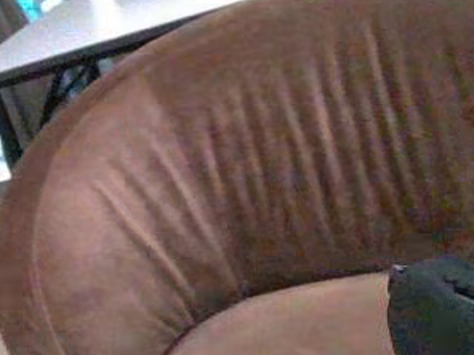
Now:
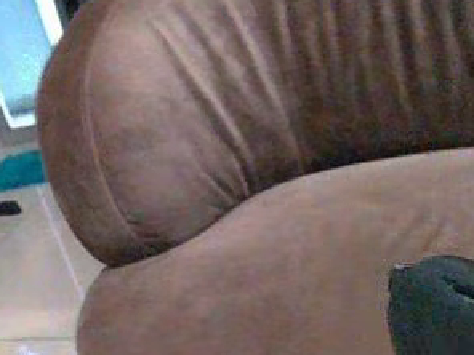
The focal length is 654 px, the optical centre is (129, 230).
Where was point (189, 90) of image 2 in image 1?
[132, 241]
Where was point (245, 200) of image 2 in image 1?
[191, 330]
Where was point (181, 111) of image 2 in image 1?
[126, 263]
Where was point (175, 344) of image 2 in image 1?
out of view
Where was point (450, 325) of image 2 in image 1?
on the gripper
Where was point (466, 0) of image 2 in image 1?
[375, 150]
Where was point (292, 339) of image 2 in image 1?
out of view
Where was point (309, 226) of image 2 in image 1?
out of view
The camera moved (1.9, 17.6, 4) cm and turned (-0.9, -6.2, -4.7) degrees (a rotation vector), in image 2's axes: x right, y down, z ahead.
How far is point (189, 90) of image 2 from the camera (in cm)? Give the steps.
Match in image 1: (132, 241)
Lens distortion: small
With the camera's turn undone = (132, 241) rotated by (0.9, 6.2, 4.7) degrees = (203, 234)
Disparity in y = 234 - 90 = 144 px
Pixels from centre = 234 - 230 = 4 px
Depth = (focal length · move down - pixels from centre · move ahead) / disparity = (654 · 17.6 - 4 · 4) / 144 = (11510.4 - 16) / 144 = 11494.4 / 144 = 79.8 cm
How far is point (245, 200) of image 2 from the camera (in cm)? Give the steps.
Match in image 1: (191, 330)
Lens distortion: small
With the camera's turn undone = (191, 330) rotated by (0.9, 6.2, 4.7) degrees = (255, 329)
Disparity in y = 329 - 200 = 129 px
Pixels from centre = 329 - 230 = 99 px
Depth = (focal length · move down - pixels from centre · move ahead) / disparity = (654 · 17.6 - 99 · 4) / 129 = (11510.4 - 396) / 129 = 11114.4 / 129 = 86.2 cm
